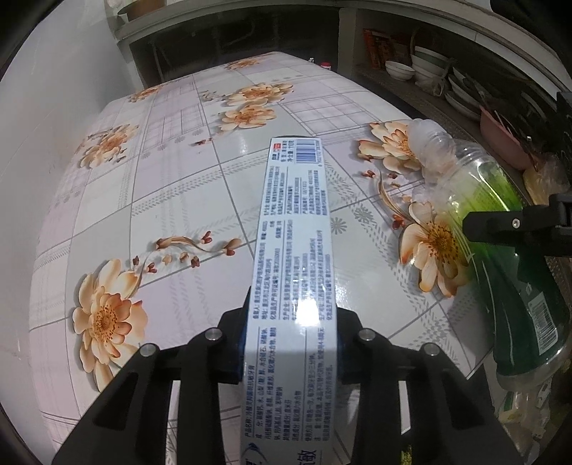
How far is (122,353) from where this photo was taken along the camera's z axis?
4.31 inches

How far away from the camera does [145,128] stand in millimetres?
267

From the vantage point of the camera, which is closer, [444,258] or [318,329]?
[318,329]

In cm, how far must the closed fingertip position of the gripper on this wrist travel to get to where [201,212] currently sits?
9.6

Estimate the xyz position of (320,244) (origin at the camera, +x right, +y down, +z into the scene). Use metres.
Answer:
(0.015, 0.002, 0.094)

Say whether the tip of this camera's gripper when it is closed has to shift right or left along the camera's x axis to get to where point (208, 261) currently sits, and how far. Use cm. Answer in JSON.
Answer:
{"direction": "left", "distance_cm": 5.3}

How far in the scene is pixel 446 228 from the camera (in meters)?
0.15

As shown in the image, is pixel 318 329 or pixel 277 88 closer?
pixel 318 329

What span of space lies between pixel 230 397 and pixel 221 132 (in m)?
0.26

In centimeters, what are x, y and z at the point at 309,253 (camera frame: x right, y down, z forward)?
(1.0, 0.5, 9.2)

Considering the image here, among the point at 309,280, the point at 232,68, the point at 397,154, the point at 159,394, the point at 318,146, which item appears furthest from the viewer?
the point at 232,68

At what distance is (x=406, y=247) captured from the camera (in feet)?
0.47

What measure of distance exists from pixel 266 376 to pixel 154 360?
0.04m

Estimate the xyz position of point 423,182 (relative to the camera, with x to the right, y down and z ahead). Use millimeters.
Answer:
(130, -56, 174)

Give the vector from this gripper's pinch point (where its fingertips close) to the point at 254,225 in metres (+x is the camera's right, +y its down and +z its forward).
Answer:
(-0.023, -0.046, 0.028)

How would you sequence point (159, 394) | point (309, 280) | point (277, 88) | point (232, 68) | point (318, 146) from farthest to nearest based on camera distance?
point (232, 68) → point (277, 88) → point (318, 146) → point (309, 280) → point (159, 394)

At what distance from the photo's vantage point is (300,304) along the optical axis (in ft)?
0.27

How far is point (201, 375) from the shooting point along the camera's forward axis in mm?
57

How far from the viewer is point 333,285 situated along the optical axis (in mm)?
84

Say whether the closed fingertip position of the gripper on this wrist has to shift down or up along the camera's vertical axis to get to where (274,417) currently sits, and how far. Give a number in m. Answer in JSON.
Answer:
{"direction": "down", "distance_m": 0.027}

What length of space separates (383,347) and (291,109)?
0.28 meters

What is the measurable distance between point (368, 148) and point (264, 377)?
216 mm

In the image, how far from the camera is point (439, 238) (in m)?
0.14

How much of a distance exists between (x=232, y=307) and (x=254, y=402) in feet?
0.23

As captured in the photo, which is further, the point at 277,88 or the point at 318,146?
the point at 277,88

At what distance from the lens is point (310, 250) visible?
0.304 feet

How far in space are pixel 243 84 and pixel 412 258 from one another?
38.1 cm
